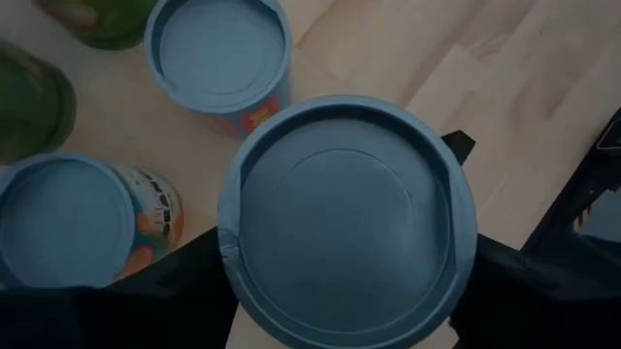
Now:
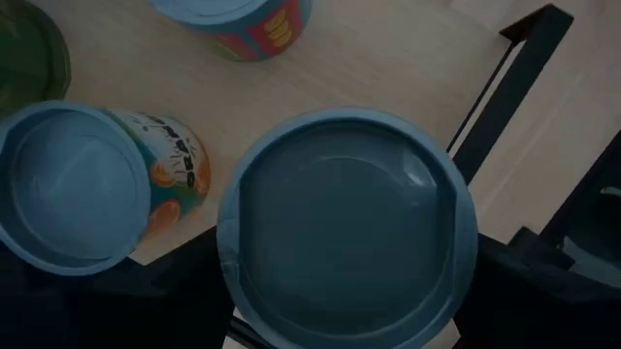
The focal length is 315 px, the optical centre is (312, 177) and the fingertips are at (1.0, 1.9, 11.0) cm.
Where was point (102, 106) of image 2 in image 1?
[103, 160]
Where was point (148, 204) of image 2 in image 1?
[130, 244]
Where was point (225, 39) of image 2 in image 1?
[220, 123]
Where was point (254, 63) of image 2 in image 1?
[238, 140]
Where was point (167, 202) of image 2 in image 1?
[143, 248]
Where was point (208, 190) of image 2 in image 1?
[178, 241]
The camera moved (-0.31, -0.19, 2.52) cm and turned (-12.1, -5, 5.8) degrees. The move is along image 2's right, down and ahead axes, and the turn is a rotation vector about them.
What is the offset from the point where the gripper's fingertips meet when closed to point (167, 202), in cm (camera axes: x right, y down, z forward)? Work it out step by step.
In image 1: (143, 248)
Lens distortion: small
Corrected for the turn = (143, 248) rotated by (12.1, 5, -5.8) degrees = (185, 193)
Disparity in x = 185 - 167 = 18 px
Pixels from centre = 185 - 312 = -127 px
Depth = (focal length * move right - pixels from centre * move ahead) / disparity = (315 * (-0.31) - (-127) * 2.52) / 18 = (-97.65 - (-320.04)) / 18 = 222.39 / 18 = 12.4 cm
Right of the camera = (x - centre x) * depth / focal length = (167 - 312) * 12.4 / 315 = -5.7 cm
Down from the camera = (y - centre y) * depth / focal length = (202 - 177) * 12.4 / 315 = 1.0 cm
Offset = (right, down, depth) - fingertips = (-5.7, 1.0, 12.4) - (1.0, 1.9, 11.0) = (-6.7, -0.9, 1.4) cm
Would closing now pinch that exact spot? no
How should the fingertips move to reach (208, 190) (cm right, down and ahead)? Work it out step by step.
In image 1: (178, 241)
Lens distortion: small
Corrected for the turn = (178, 241) rotated by (12.1, 5, -5.8) degrees = (216, 184)
Disparity in x = 216 - 208 = 8 px, too small to triangulate
Depth by eye ~ 17.0 cm
Right of the camera = (x - centre x) * depth / focal length = (208 - 312) * 17.0 / 315 = -5.6 cm
Down from the camera = (y - centre y) * depth / focal length = (190 - 177) * 17.0 / 315 = 0.7 cm
Offset = (right, down, depth) - fingertips = (-5.6, 0.7, 17.0) - (1.0, 1.9, 11.0) = (-6.6, -1.2, 6.0) cm
Would closing now pinch that exact spot? no
